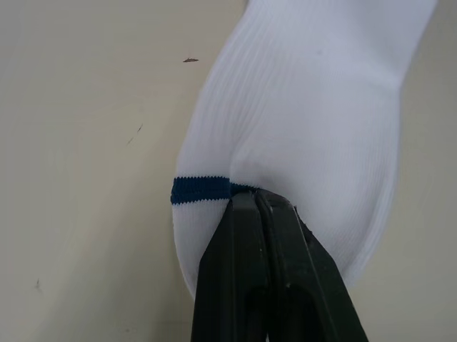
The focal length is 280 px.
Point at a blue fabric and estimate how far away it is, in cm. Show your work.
Pixel: (189, 189)
Edge pixels: (171, 191), (252, 187)
Apparent size = √((252 − 171)² + (191 − 187)²) = 81 px
Real size ≈ 2.6 cm
Depth = focal length × real size / apparent size = 280 × 2.6 / 81 = 9.0 cm
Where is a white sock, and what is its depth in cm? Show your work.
Pixel: (295, 119)
Edge pixels: (191, 120), (396, 166)
Apparent size = √((396 − 191)² + (166 − 120)²) = 210 px
Real size ≈ 7.9 cm
Depth = focal length × real size / apparent size = 280 × 7.9 / 210 = 10.5 cm
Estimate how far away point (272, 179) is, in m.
0.095
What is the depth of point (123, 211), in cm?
9.5
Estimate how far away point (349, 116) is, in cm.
10.9
